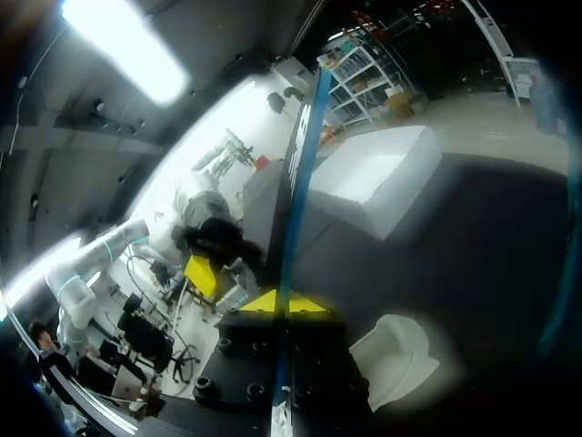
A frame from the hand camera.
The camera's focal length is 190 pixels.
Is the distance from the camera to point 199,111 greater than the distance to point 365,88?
Yep.
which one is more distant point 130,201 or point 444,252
Point 130,201.
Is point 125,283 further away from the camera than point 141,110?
Yep.
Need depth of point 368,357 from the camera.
0.15 meters.
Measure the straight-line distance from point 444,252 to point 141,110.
4.40 meters.
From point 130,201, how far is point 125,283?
2.30 meters.
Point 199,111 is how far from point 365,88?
3.68 meters.
